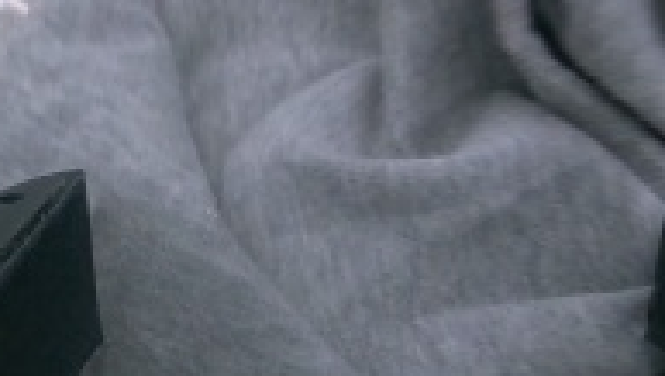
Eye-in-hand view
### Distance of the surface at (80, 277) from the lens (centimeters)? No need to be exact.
10 centimeters.

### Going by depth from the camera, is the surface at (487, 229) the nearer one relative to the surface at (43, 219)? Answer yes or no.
No.

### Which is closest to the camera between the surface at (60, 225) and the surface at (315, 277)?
The surface at (60, 225).

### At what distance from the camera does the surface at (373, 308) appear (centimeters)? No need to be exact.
12 centimeters.

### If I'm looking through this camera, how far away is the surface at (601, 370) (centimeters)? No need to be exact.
10 centimeters.

